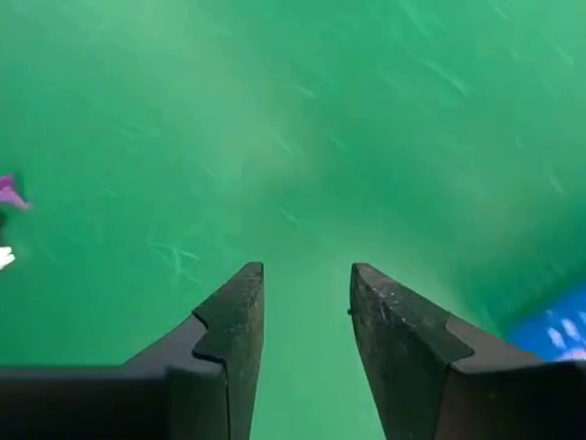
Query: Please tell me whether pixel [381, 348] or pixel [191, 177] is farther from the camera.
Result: pixel [191, 177]
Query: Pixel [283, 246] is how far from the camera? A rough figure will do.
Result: ~22 cm
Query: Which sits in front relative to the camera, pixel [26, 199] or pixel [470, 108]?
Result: pixel [470, 108]
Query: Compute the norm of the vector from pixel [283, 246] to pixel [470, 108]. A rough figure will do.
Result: ~12 cm
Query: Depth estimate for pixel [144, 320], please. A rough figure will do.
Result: ~24 cm
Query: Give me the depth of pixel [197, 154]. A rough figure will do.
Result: ~22 cm
